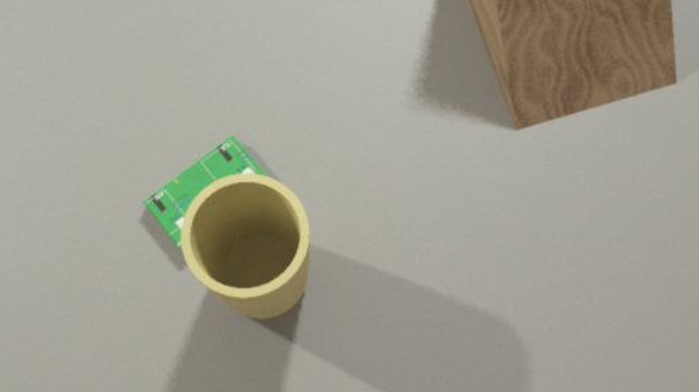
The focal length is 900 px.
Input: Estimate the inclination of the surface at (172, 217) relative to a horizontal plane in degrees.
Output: 0°
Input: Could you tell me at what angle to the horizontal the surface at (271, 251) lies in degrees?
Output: 0°
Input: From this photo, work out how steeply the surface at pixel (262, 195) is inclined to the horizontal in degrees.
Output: 88°
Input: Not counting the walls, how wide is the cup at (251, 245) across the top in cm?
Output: 6 centimetres
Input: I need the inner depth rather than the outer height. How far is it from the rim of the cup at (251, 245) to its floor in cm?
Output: 9 centimetres
